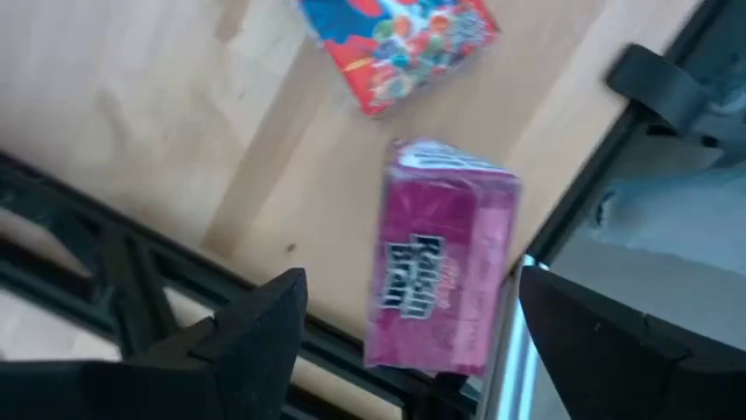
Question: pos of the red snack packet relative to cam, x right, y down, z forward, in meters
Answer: (0.010, -0.081, 0.178)

